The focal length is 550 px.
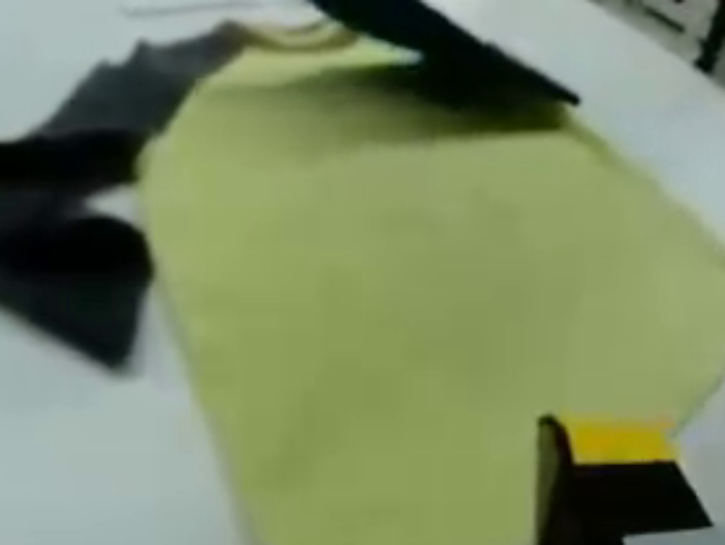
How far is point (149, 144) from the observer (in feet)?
0.976

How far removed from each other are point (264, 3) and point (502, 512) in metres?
0.501

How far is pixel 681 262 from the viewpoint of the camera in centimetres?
33.1

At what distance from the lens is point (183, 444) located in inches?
7.42

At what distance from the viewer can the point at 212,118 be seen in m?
0.331

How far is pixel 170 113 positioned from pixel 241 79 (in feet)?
0.236

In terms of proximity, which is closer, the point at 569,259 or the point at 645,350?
the point at 645,350

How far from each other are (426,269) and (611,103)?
1.137 feet

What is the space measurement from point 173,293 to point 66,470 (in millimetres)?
93

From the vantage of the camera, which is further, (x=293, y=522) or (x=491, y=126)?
(x=491, y=126)

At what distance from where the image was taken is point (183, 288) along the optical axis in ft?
0.778

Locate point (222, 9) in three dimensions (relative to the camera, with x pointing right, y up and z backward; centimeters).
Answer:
(-12.8, 25.6, -48.4)

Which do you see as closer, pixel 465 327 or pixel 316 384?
pixel 316 384

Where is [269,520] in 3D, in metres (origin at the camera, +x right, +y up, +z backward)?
(-0.027, -0.086, -0.176)

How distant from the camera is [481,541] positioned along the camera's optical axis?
18.6 cm

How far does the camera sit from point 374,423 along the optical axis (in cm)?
21.2

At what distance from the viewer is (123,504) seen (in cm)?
16.6

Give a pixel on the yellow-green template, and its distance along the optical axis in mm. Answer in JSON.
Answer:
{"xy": [434, 282], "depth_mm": 272}

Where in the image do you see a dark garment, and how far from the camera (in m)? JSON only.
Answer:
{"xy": [118, 139], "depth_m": 0.267}
